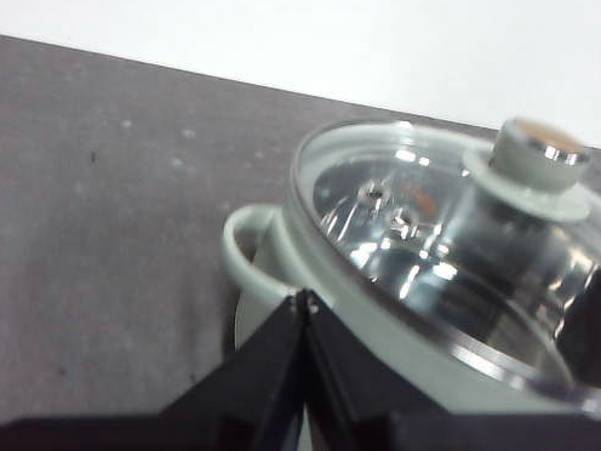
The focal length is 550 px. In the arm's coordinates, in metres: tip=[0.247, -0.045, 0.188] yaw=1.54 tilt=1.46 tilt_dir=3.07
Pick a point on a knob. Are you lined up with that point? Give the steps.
Knob: at (538, 149)
Where the gripper would land if lowered vertically: below the picture
Offset right in the picture ≈ 0.116 m
Offset up in the picture ≈ 0.143 m
Picture right, in the arm's axes = (cos(yaw), sin(yaw)) = (cos(1.54), sin(1.54)) = (0.031, 1.000)
Picture up, in the arm's axes = (-sin(yaw), cos(yaw)) = (-1.000, 0.031)
Move = offset right × picture right + offset up × picture up = 0.116 × (0.031, 1.000) + 0.143 × (-1.000, 0.031) = (-0.139, 0.120) m
New position = tip + move = (0.247, -0.045) + (-0.139, 0.120) = (0.108, 0.075) m
Distance to move = √((-0.139)² + 0.120²) = 0.184 m
Lined up (within 0.02 m)? 0.184 ≥ 0.02, so no
